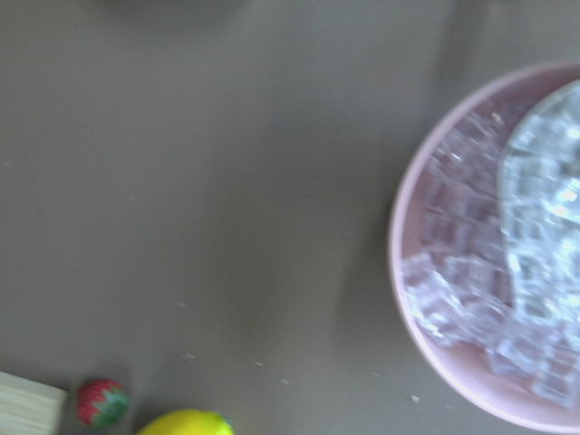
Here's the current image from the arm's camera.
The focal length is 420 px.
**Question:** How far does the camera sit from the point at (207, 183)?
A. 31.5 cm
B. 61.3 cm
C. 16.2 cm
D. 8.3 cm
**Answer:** A

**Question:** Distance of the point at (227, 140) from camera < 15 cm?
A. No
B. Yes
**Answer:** A

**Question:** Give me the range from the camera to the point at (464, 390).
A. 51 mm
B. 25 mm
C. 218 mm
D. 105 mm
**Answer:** C

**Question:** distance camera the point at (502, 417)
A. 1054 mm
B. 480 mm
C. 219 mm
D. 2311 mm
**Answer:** C

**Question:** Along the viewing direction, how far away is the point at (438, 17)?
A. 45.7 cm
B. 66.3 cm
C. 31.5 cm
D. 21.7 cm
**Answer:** C

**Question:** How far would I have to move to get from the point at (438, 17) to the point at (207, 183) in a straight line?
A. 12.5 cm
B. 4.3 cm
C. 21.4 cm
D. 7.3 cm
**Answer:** C

